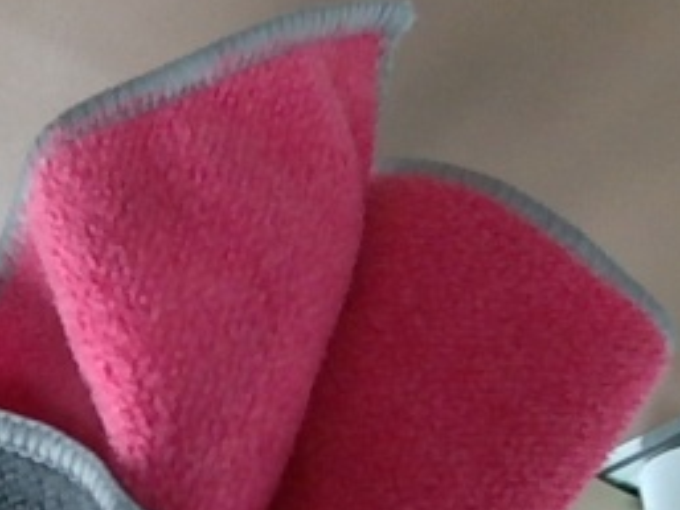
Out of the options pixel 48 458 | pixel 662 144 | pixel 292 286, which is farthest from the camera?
pixel 662 144

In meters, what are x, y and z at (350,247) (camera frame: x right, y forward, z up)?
(0.001, 0.193, 0.001)

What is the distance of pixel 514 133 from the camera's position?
61.7 centimetres

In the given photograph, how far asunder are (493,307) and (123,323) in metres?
0.073

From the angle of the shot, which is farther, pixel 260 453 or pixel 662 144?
pixel 662 144

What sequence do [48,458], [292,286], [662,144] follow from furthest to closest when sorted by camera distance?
[662,144] → [292,286] → [48,458]

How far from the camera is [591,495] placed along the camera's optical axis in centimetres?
93.4

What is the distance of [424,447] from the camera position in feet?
0.606

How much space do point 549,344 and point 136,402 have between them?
0.080 m

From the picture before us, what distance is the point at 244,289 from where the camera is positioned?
0.174 meters

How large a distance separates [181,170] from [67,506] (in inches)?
2.37

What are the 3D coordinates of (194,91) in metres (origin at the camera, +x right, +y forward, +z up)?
(-0.026, 0.183, 0.029)

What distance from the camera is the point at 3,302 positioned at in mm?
176

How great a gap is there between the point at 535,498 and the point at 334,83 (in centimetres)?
8.4

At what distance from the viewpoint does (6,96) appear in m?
0.671

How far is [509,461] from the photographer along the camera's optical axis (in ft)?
0.607

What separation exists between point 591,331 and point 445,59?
1.327 ft

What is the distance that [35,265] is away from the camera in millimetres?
175

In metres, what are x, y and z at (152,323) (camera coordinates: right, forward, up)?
(-0.031, 0.165, -0.011)

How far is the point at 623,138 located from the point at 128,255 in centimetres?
48.3

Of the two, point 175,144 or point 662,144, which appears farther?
point 662,144

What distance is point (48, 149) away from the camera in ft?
0.571
